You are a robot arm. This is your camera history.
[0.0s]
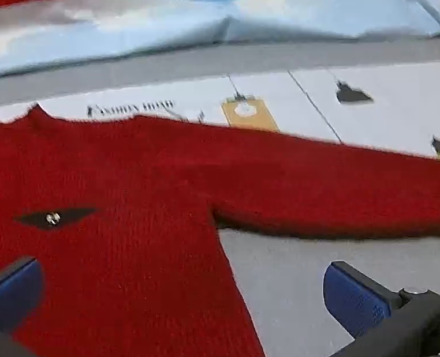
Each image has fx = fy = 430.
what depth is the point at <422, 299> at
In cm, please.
That's 8.7 cm.
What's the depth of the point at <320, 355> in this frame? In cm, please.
It's about 29.7 cm away.
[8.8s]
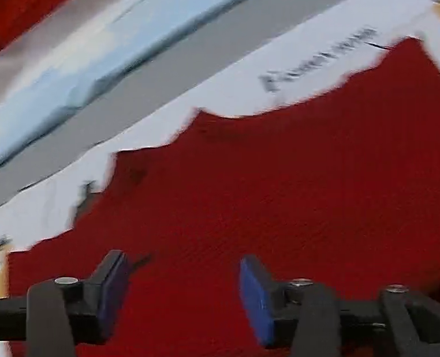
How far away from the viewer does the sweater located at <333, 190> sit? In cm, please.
About 29.5 cm from the camera.
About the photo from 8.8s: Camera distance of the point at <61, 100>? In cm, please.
I'd estimate 61.7 cm.
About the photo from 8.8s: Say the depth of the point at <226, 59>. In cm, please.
Looks like 48.2 cm.
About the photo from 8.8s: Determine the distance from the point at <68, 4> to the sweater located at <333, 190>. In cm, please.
Roughly 58.6 cm in a straight line.
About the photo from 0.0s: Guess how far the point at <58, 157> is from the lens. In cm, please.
About 46.5 cm from the camera.
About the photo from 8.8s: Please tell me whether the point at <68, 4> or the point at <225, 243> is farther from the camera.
That would be the point at <68, 4>.
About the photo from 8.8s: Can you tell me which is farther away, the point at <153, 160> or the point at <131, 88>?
The point at <131, 88>, I'd say.
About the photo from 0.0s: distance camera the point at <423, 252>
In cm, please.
The camera is 37.0 cm from the point at <423, 252>.
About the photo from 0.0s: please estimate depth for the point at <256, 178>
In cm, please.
I'd say 42.8 cm.
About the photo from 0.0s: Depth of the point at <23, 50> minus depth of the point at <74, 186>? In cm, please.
31.2 cm more distance.
